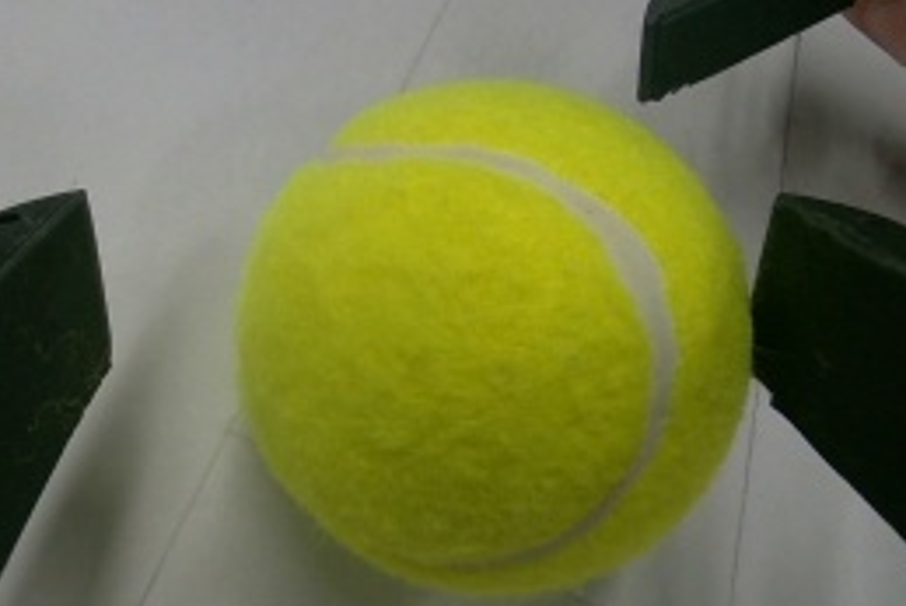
1. What's the camera depth reading for the tennis ball? Give it in millimeters.
72
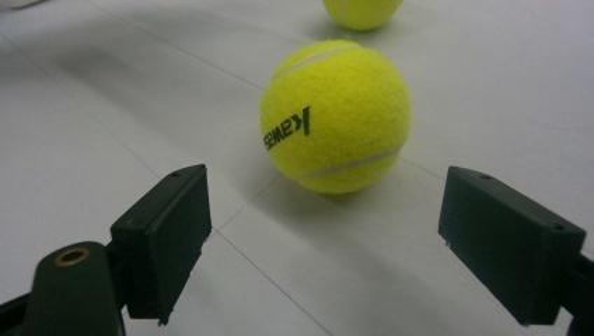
2. What's the camera depth reading for the tennis ball at pixel (335,107)? Give it in millimeters.
108
